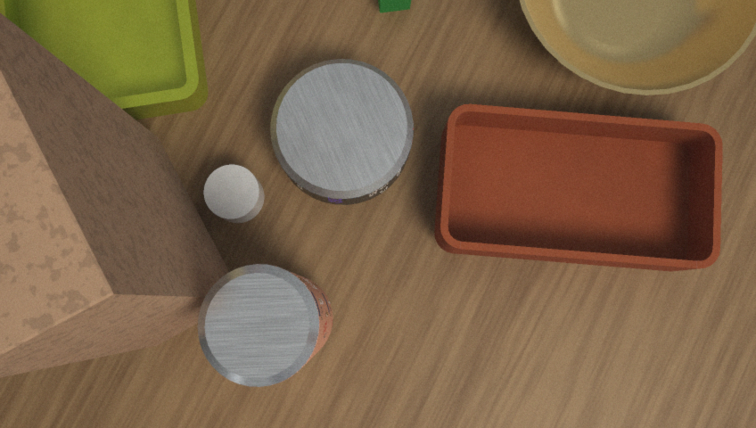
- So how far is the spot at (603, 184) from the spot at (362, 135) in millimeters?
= 157
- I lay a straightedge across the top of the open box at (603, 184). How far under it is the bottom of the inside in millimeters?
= 33
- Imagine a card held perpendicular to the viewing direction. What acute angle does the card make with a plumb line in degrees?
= 83
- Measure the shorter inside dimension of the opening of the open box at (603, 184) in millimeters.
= 77
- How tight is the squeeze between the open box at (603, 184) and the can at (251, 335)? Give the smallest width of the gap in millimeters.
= 76
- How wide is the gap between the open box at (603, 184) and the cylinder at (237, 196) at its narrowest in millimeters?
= 108
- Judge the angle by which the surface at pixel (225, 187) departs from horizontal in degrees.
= 0
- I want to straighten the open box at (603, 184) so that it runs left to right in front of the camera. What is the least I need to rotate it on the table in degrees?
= 5
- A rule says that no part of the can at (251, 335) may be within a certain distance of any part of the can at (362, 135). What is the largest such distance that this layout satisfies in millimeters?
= 48
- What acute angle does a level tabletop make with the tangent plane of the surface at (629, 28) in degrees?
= 0
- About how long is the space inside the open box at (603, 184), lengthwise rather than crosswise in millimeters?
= 153
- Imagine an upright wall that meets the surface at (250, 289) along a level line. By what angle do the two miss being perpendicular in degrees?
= 0
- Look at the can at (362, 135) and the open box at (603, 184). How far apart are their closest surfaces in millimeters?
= 19
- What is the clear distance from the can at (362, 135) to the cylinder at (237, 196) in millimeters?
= 17
